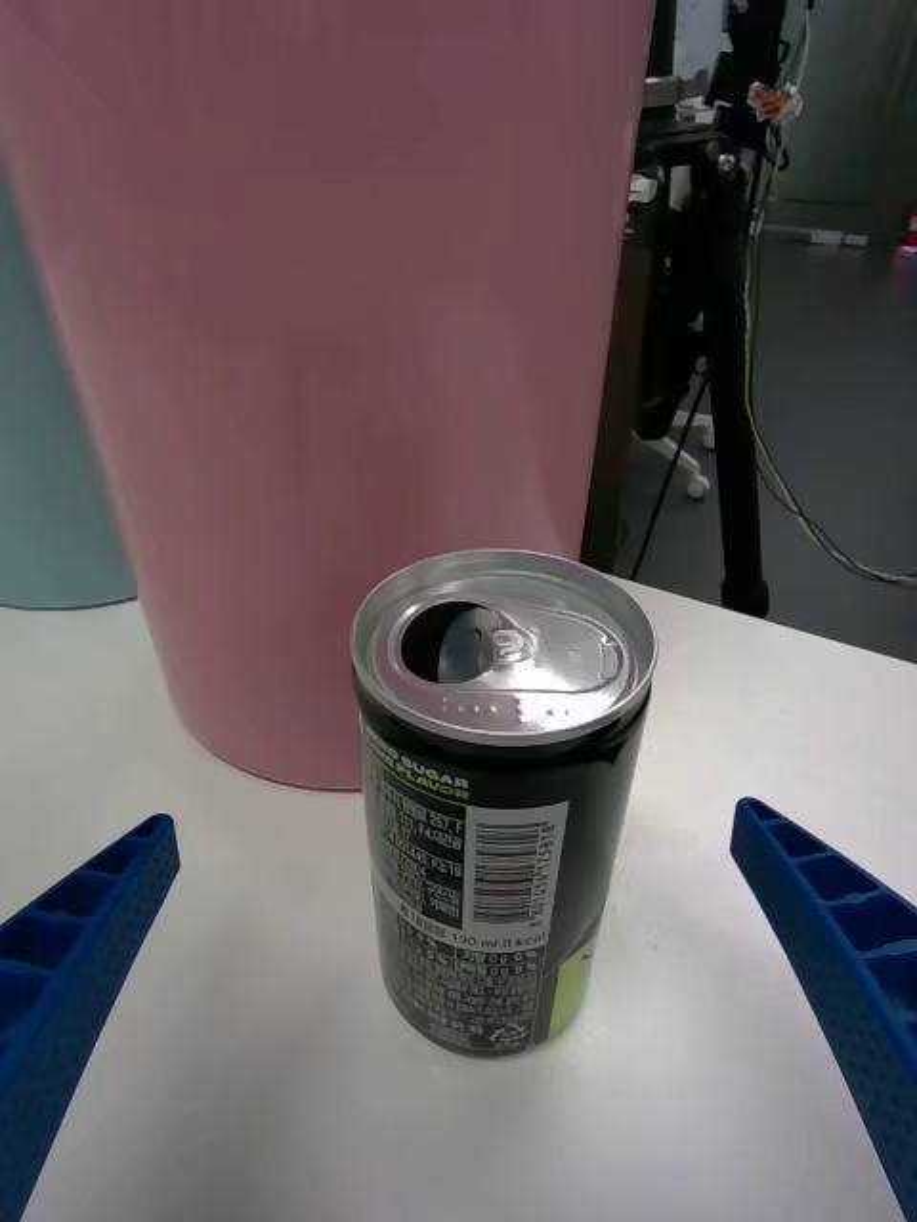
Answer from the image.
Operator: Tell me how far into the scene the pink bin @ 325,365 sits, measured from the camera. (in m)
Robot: It's roughly 0.151 metres from the lens.
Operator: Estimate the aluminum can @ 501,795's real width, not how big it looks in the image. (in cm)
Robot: The aluminum can @ 501,795: about 4.7 centimetres.
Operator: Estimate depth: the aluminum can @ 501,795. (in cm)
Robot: 11.5 centimetres from the camera.
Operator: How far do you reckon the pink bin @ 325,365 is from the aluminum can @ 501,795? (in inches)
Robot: 3.6 inches or so.
